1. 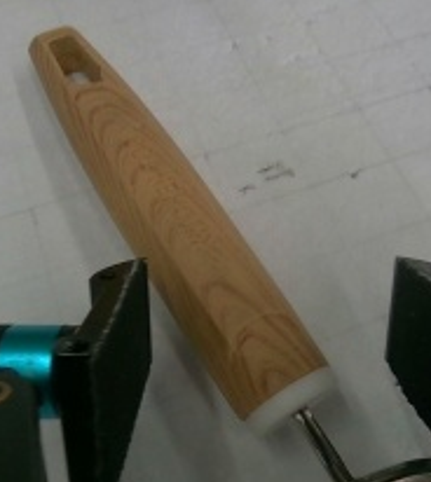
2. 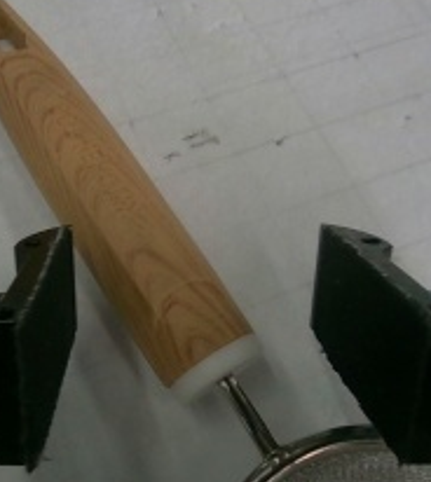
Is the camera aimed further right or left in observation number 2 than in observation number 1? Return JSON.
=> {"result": "right"}
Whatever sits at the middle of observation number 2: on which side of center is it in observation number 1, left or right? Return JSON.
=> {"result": "right"}
